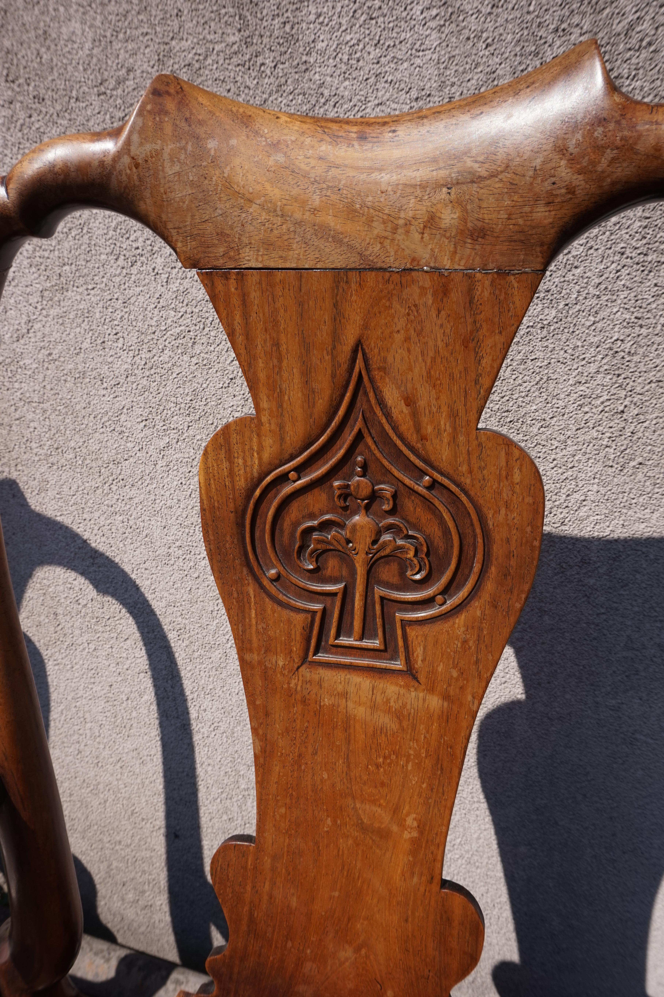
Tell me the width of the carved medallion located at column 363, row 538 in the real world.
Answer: ~11.2 cm
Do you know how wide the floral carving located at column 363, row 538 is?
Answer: ~5.3 cm
